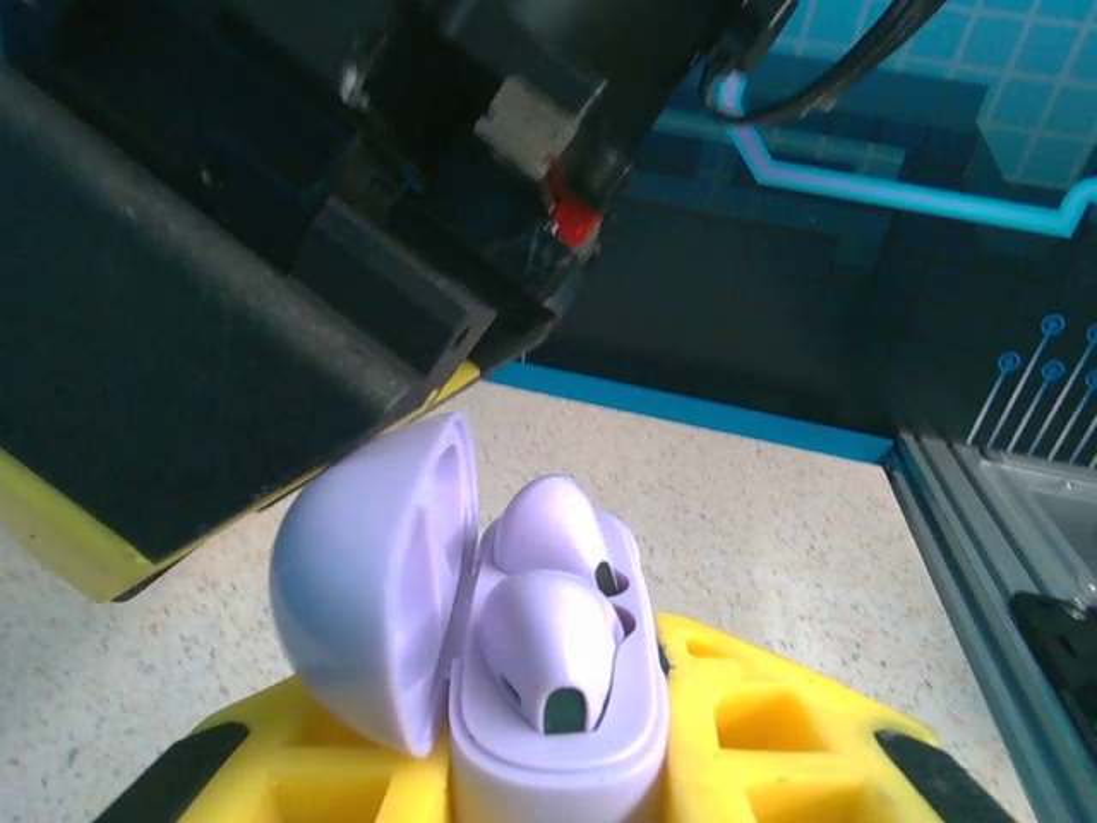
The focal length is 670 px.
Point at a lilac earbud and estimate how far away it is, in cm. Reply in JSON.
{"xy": [551, 633], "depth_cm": 5.7}
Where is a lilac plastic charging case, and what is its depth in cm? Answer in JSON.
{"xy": [383, 570], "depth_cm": 5.5}
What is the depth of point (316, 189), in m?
0.070
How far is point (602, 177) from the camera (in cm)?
8.9
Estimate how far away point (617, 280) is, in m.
0.611
